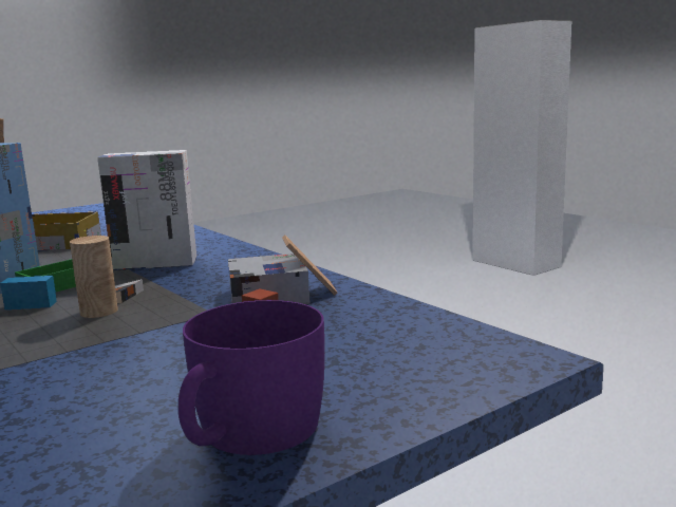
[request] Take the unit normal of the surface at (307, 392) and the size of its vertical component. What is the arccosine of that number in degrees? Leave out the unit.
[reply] 85
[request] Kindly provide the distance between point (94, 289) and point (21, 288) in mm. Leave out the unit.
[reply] 102
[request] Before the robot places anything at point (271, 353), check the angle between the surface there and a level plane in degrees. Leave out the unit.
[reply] 90
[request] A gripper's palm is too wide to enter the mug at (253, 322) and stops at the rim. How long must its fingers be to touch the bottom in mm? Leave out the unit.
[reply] 71
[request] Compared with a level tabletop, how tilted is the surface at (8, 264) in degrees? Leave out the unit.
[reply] 90
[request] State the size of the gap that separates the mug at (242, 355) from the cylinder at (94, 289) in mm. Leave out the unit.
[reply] 264
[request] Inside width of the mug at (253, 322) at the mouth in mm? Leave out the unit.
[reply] 91
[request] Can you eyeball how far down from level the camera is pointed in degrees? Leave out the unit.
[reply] 14
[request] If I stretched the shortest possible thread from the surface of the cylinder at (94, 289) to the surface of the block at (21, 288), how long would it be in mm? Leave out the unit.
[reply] 46
